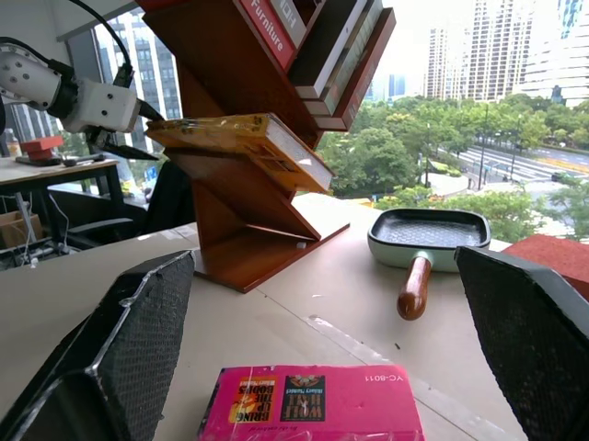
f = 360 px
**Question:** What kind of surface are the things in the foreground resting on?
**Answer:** They are resting on a pale, light-colored tabletop.

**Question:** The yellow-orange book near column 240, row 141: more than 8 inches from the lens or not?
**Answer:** yes

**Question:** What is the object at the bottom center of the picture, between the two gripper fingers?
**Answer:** It is a bright pink, flat rectangular item with printed pictures and text on it, like a book or box.

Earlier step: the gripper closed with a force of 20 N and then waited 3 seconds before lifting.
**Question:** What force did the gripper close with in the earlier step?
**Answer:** The gripper closed with a force of 20 N.

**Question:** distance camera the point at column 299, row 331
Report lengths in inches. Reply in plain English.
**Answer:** Looking through the camera, the point at column 299, row 331 is about 14.8 inches away.

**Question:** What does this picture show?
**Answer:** A robot gripper's view of a table by a large window, with a wooden rack of books, a small pan with a wooden handle, a bright pink item up close, and another robot arm on the left.

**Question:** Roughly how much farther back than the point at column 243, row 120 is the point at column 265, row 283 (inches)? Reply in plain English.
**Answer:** Behind the point at column 243, row 120, at a greater camera distance, sits the point at column 265, row 283, by 4.3 inches.

